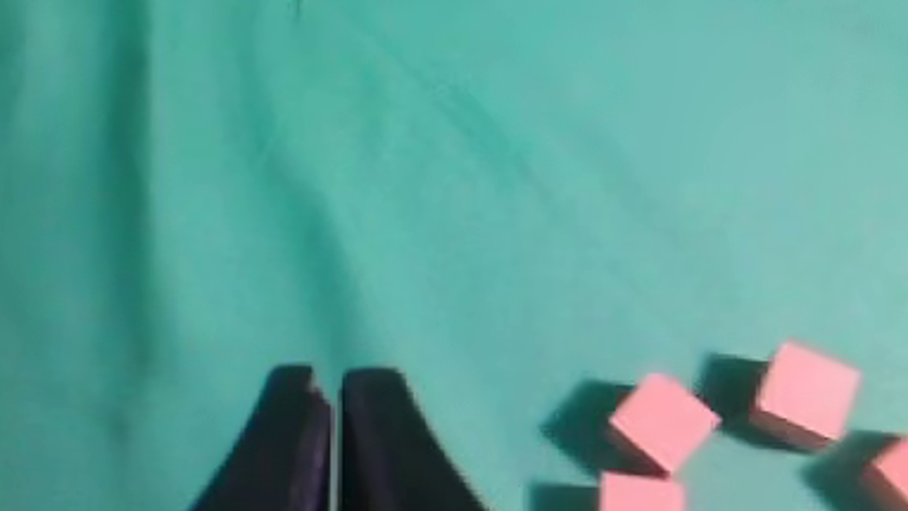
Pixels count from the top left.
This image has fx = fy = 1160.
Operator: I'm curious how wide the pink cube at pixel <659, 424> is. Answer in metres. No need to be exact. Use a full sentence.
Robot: The pink cube at pixel <659, 424> is roughly 0.03 metres across.
